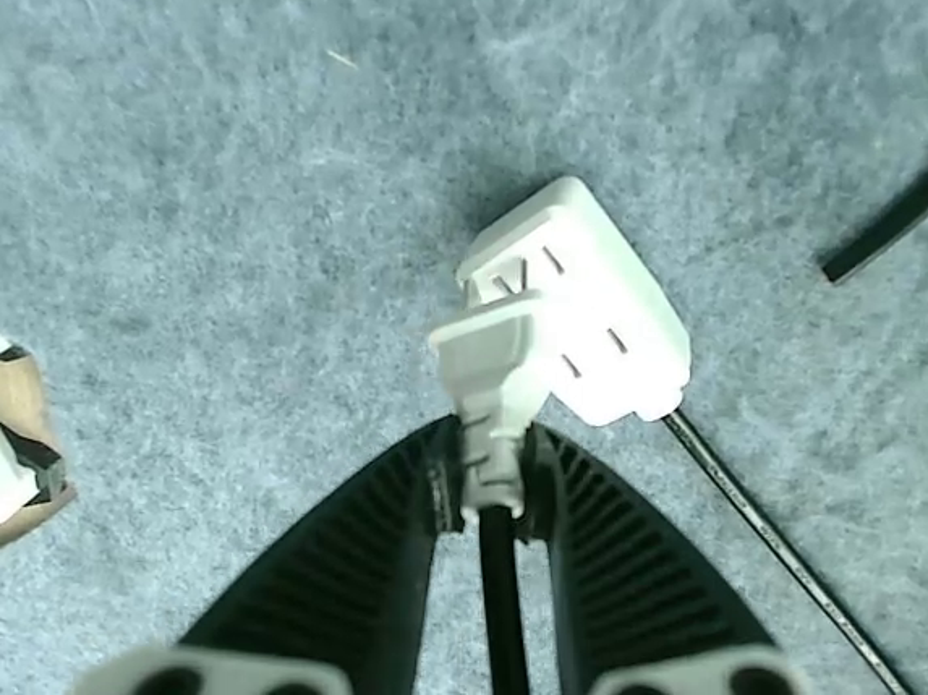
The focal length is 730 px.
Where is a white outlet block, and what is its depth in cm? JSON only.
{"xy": [624, 342], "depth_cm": 14.9}
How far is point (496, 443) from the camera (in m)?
0.113
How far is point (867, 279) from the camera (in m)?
0.154
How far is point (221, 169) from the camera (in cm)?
16.7
